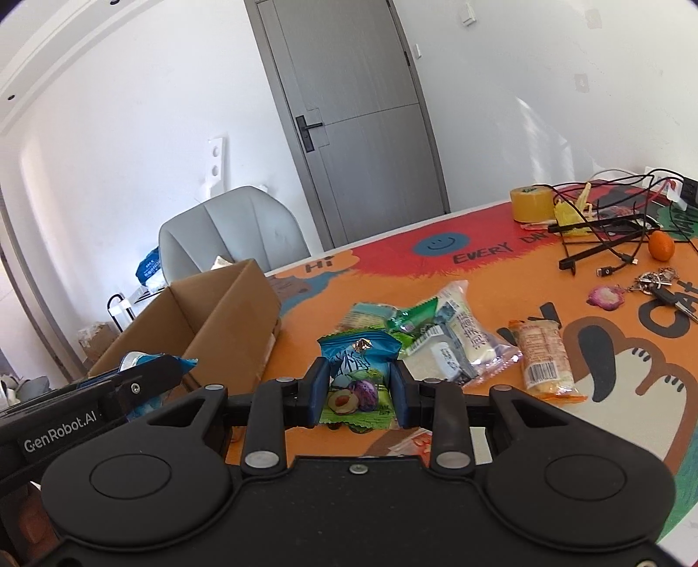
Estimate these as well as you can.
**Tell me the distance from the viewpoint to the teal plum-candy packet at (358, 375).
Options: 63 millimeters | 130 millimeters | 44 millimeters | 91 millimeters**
130 millimeters

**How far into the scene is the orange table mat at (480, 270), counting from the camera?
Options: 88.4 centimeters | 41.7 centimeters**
41.7 centimeters

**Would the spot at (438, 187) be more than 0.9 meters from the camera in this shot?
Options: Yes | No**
Yes

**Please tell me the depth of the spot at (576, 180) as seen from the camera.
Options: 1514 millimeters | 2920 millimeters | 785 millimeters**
785 millimeters

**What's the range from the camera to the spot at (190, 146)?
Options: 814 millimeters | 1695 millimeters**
1695 millimeters

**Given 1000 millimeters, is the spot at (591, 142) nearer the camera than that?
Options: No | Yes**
Yes

